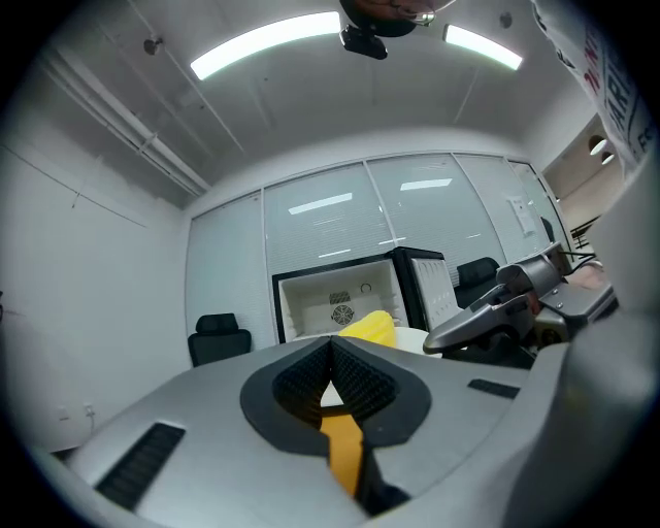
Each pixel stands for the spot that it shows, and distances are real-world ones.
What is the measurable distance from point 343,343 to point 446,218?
151.6cm

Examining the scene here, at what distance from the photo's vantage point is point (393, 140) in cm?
144.1

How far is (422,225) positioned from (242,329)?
1.699 m

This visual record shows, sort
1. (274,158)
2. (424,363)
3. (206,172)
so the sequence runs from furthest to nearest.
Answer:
1. (206,172)
2. (274,158)
3. (424,363)

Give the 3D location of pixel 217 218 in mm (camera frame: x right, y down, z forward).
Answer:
(-1269, -500, 1497)

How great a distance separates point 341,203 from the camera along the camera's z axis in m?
1.303

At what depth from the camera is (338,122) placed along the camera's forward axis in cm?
163.5

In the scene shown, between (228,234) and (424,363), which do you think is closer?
(424,363)

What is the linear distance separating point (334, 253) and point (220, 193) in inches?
64.31

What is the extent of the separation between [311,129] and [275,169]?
801mm

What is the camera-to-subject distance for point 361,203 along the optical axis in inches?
50.26

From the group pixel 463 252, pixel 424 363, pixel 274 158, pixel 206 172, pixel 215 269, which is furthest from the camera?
pixel 206 172

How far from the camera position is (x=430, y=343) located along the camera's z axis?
127 millimetres

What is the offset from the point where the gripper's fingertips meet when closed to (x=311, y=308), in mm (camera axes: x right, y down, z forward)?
(-83, 146, 536)

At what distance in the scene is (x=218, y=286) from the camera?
4.159 feet

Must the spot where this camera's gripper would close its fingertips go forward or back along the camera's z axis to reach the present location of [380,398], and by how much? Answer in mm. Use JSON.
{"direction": "back", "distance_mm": 50}

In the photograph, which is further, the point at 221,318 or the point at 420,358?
the point at 221,318

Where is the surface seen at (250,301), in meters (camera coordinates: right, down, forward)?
(-0.659, 0.327, 1.187)

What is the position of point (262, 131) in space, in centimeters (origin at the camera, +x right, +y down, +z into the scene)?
(-97.6, -191.0, 176.1)

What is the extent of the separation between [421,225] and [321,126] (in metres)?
1.784

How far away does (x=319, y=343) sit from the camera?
0.095 m

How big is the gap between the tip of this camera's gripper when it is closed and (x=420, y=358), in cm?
5.8

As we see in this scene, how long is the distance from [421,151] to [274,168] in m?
1.652

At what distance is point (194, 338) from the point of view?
888mm

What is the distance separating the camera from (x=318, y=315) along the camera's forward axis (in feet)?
2.088

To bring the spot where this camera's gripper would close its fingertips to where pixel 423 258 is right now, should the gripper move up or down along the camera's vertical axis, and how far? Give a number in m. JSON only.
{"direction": "up", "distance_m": 0.068}

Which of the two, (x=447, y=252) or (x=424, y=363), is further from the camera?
(x=447, y=252)
